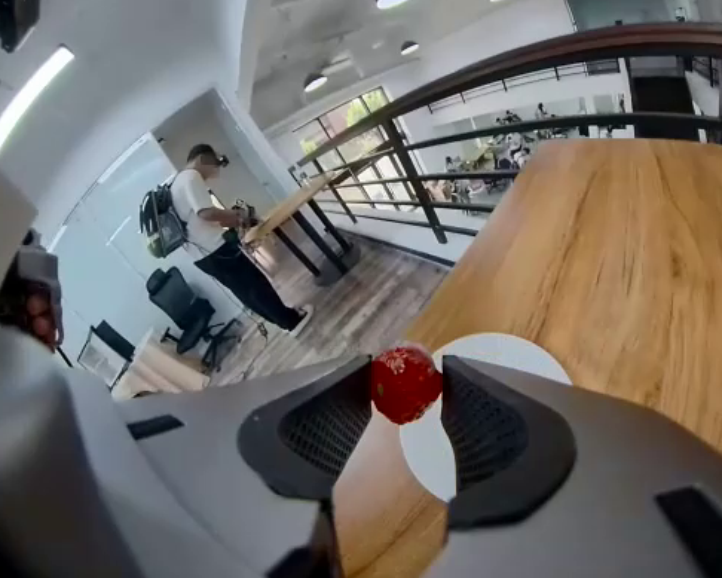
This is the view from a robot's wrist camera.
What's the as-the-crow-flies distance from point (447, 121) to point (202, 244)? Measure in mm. 5641 mm
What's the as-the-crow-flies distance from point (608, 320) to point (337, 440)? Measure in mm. 236 mm
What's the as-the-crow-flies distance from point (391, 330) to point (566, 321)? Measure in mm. 1079 mm
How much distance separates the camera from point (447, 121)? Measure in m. 4.234 m
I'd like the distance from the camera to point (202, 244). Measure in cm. 123.7 cm
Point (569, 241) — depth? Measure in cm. 19.6 cm
